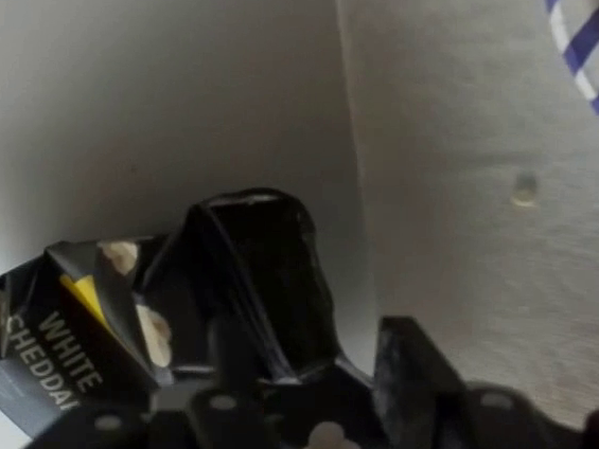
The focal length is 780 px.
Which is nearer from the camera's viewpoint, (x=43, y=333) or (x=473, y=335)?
(x=43, y=333)

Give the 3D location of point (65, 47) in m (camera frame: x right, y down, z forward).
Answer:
(-0.077, -0.059, 0.253)

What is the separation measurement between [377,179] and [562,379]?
0.082 meters

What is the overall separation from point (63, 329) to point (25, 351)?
1.4 centimetres

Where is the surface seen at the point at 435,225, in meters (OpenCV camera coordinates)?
(0.039, 0.001, 0.243)

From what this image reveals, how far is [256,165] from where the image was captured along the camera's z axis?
252 millimetres

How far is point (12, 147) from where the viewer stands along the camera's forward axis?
0.275 metres

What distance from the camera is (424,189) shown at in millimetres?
240

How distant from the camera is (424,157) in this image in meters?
0.237

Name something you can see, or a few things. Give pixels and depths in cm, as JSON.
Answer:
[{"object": "black snack bag", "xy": [46, 345], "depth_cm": 23.0}]

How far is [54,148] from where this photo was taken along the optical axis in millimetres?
270

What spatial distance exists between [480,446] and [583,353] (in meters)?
0.139

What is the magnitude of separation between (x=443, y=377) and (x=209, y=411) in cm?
4.5

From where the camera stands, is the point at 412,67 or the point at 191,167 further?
the point at 191,167

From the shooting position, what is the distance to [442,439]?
136 millimetres

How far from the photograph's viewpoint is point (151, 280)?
20.8 cm

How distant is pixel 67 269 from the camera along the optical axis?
22.8 centimetres
